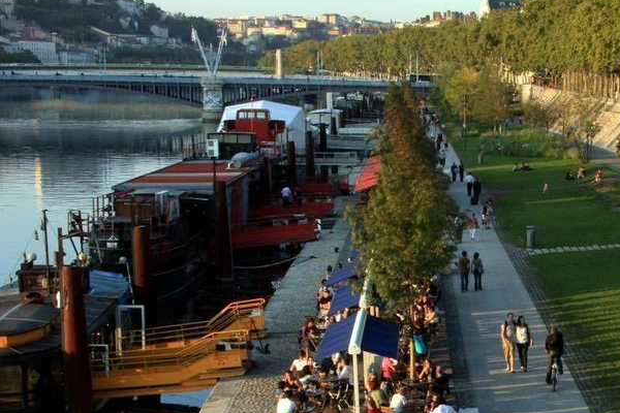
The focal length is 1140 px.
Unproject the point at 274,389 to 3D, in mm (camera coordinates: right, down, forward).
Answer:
(-745, 3833, 23715)

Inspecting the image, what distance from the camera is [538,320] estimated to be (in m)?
27.4

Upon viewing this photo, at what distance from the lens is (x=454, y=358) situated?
24.3m

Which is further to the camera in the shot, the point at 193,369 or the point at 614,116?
the point at 614,116

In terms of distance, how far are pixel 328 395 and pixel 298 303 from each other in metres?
12.7

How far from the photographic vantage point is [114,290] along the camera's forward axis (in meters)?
30.6

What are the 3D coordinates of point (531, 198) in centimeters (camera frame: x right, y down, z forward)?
(1014, -35, 5187)

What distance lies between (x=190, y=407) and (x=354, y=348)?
9437mm

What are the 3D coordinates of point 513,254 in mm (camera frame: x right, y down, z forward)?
(6748, 1597, 37692)

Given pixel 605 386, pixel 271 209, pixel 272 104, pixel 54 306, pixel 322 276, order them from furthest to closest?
1. pixel 272 104
2. pixel 271 209
3. pixel 322 276
4. pixel 54 306
5. pixel 605 386

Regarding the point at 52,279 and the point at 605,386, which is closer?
the point at 605,386

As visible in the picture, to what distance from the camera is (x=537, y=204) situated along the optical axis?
4956 cm

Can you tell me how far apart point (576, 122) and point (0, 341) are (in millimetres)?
51512

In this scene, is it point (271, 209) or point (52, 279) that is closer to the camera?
point (52, 279)

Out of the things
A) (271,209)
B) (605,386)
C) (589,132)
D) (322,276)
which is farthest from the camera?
(589,132)

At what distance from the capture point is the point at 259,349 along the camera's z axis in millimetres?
26936

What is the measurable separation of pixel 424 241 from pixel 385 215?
100cm

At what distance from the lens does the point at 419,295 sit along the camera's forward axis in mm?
24754

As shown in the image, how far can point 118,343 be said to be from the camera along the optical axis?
27.4 m

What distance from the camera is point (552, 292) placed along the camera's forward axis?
30628 millimetres

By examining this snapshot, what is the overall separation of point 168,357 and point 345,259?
1562 centimetres

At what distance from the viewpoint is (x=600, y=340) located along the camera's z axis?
25081 millimetres

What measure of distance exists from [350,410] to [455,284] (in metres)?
12.5
